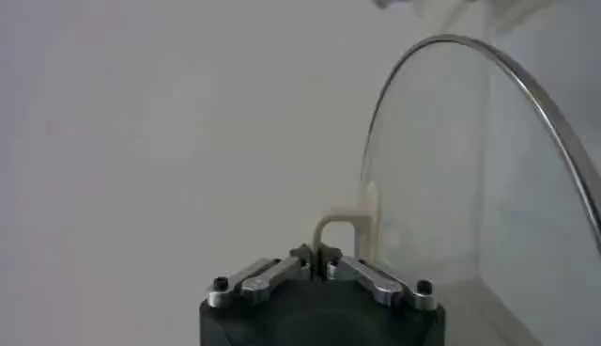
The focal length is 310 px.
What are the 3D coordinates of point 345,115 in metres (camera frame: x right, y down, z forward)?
(0.074, -0.093, 0.494)

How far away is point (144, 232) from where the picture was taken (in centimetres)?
53.3

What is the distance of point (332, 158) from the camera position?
1.650 ft

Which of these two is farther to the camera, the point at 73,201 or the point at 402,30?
the point at 73,201

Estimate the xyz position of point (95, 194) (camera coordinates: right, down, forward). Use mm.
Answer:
(-350, 36, 530)

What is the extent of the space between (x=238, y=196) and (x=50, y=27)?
0.420m

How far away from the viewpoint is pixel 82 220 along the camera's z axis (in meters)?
0.536

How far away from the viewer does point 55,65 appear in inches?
20.30

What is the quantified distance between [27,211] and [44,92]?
0.208m

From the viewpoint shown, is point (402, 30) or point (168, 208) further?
point (168, 208)

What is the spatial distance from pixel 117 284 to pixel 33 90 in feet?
1.183

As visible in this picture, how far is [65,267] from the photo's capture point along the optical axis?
546mm

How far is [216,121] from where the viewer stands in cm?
50.9

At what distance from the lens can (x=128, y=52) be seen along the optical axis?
0.508 m

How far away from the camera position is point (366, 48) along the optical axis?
1.577ft

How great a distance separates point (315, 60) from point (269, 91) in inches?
3.45

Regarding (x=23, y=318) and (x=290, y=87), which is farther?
(x=23, y=318)

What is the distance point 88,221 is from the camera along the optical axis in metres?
0.535

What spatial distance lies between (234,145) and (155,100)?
0.496 ft

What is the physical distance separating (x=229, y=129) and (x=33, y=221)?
1.267ft

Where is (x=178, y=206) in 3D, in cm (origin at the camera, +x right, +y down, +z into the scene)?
(-20.3, 5.6, 52.6)
